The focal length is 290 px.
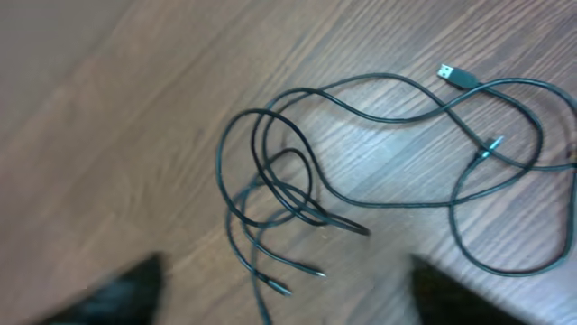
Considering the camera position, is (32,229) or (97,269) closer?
(97,269)

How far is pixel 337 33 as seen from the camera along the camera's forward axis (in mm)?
363

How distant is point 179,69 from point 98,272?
323 mm

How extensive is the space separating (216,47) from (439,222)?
0.36 meters

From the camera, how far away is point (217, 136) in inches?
15.61

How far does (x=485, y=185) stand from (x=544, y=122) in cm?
8.4

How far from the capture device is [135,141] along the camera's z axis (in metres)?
0.44

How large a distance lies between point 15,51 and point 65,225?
33.1 centimetres

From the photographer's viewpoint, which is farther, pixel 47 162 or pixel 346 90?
pixel 47 162

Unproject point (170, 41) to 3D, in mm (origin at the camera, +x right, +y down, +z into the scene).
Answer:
(-178, -182, 438)

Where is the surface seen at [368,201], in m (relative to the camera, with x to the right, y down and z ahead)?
(0.089, 0.044, 0.332)

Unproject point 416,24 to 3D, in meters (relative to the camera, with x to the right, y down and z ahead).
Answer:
(0.147, -0.160, 0.338)

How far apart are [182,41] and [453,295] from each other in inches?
18.24

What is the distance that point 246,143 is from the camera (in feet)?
1.26

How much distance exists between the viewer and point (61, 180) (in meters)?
0.47

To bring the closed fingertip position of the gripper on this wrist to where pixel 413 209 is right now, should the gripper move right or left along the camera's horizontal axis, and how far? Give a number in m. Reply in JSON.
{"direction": "right", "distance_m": 0.136}

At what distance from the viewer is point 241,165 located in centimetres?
38.2

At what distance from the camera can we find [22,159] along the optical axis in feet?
1.65

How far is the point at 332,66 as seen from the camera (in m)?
0.36

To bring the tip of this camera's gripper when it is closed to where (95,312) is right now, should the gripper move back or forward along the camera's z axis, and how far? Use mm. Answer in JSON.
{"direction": "back", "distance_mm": 35}

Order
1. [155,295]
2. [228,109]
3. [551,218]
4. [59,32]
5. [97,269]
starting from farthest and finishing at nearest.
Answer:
[59,32] → [97,269] → [228,109] → [551,218] → [155,295]

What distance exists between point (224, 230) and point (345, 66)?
0.839 ft

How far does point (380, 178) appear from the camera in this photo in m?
0.33

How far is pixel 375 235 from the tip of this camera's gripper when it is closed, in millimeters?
254

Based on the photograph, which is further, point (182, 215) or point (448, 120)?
point (182, 215)

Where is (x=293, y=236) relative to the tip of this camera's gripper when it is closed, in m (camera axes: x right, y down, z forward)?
(0.006, 0.054, 0.257)

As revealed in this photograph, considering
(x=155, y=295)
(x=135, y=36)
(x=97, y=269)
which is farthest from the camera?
(x=135, y=36)
